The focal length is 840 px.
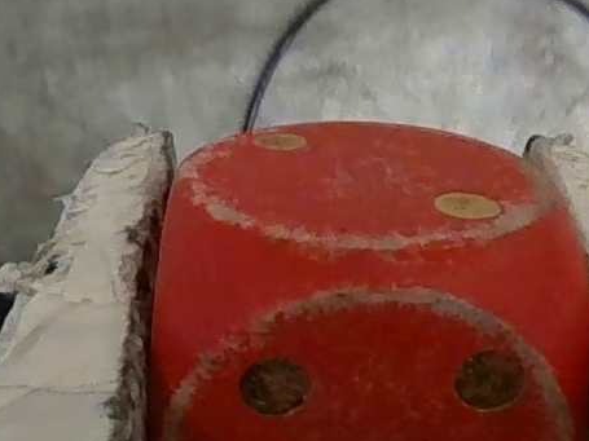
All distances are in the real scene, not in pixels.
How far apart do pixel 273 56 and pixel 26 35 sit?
15.4 centimetres

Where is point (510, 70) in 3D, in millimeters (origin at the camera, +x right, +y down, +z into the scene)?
(132, -92, 515)

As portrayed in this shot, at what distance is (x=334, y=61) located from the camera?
515 millimetres

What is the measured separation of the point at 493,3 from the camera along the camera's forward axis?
500mm

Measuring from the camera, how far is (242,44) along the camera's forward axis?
0.51 m

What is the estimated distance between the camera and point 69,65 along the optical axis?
20.41 inches

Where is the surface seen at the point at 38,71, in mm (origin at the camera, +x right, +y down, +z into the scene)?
(-162, -94, 520)

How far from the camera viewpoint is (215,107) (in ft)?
1.73

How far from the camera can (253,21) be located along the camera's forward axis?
50.6 centimetres

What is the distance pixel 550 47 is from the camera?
50.9 cm

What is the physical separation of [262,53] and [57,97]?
0.13 meters

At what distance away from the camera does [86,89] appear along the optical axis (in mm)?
524

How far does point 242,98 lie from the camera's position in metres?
0.52

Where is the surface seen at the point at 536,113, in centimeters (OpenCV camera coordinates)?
(15.1, -6.7, 52.3)
